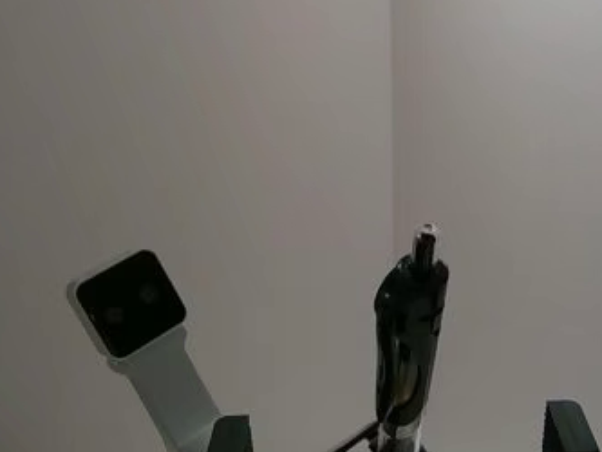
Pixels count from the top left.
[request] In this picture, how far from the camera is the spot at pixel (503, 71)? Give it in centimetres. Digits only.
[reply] 76.2
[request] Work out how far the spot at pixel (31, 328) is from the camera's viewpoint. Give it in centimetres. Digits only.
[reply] 72.1
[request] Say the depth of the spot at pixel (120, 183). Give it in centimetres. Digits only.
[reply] 74.4
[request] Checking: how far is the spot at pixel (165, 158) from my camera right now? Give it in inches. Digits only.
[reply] 30.0
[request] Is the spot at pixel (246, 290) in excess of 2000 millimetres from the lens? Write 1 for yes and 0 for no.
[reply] 0
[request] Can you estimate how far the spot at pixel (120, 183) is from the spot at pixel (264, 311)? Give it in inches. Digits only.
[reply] 9.1
